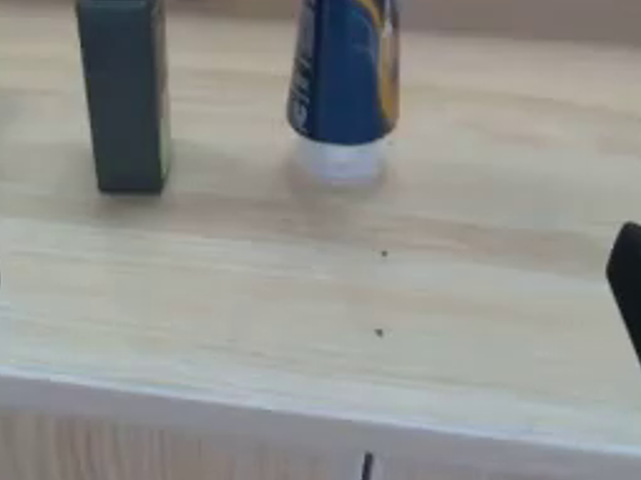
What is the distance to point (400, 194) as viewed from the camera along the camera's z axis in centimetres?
45.1

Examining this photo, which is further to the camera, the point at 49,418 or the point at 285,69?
the point at 285,69

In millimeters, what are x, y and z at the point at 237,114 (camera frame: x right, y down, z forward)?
(-53, -77, 511)

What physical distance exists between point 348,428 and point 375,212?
142mm

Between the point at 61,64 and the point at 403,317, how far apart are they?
0.312 meters

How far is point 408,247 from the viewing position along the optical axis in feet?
1.375

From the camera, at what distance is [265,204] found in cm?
44.0

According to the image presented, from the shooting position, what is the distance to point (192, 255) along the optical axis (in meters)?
0.406

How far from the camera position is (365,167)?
1.418 ft

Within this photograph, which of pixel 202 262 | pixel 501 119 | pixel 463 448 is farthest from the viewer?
pixel 501 119

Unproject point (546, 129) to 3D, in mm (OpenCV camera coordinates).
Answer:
(133, -65, 511)

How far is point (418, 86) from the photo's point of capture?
54.2cm

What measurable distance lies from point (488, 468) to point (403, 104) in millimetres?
262

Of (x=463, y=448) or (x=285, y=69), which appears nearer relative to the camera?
(x=463, y=448)

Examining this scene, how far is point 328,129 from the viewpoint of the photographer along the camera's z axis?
16.10 inches

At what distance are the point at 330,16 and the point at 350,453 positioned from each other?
0.624ft

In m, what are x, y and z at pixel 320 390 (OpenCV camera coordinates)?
(-0.001, 0.064, 0.343)

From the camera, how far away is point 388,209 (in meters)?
0.441

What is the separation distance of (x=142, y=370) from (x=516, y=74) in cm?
34.1

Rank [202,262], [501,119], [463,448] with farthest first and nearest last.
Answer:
[501,119] > [202,262] > [463,448]

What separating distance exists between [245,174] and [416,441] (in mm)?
194

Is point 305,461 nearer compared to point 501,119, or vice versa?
point 305,461

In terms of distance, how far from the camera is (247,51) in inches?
22.82
